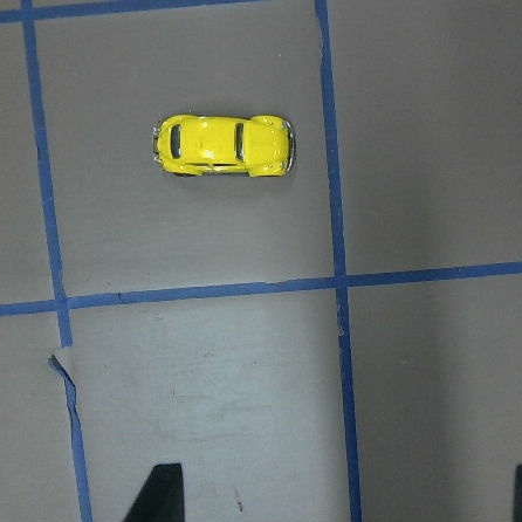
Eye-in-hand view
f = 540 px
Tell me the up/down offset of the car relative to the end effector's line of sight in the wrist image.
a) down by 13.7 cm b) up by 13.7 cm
b
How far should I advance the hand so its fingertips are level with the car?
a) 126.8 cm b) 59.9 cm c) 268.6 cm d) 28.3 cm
d
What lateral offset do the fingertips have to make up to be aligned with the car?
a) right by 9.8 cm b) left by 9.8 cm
b
